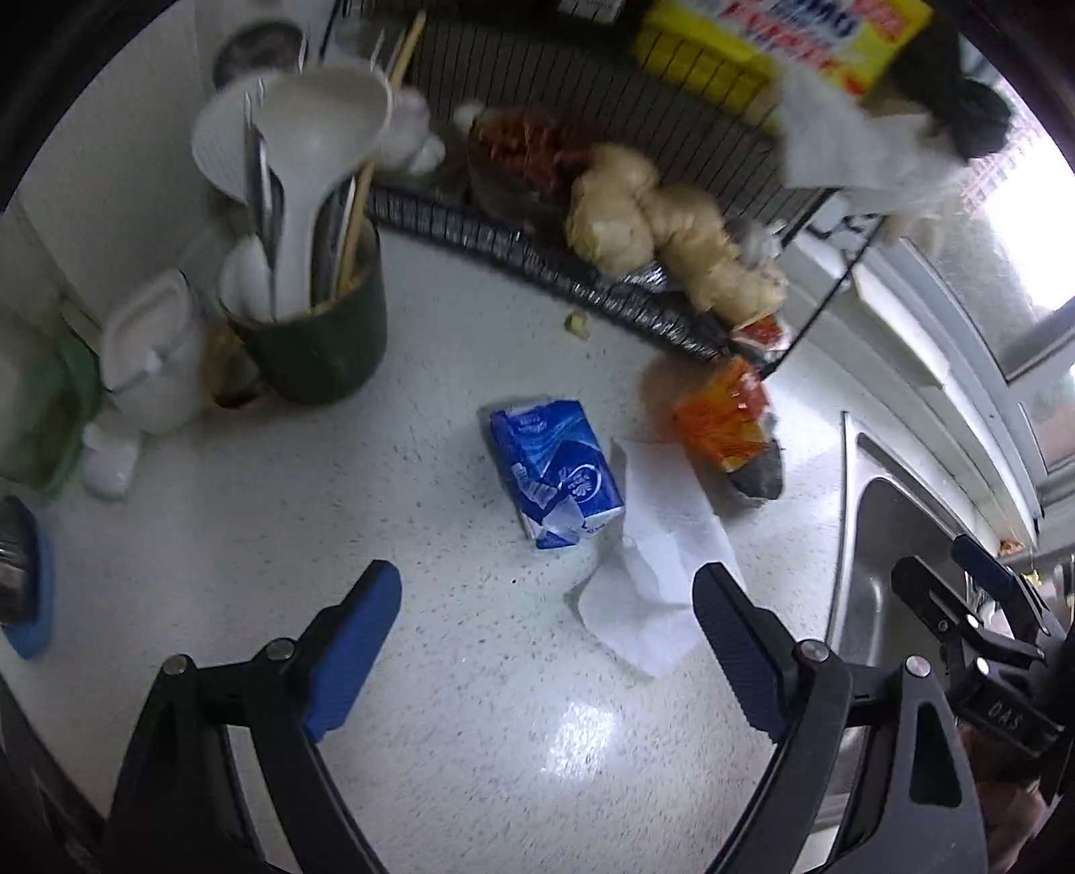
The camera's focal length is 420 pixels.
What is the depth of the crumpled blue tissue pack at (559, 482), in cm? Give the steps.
Physical span: about 8.0 cm
Opposite edges: (524, 405), (585, 539)
Span in pixels = sqrt((585 - 524)^2 + (539 - 405)^2) = 147 px
Distance = focal length * physical span / span in pixels = 420 * 8.0 / 147 = 22.9 cm
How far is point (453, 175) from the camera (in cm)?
23.1
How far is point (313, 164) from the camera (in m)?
0.114
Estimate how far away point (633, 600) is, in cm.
21.6
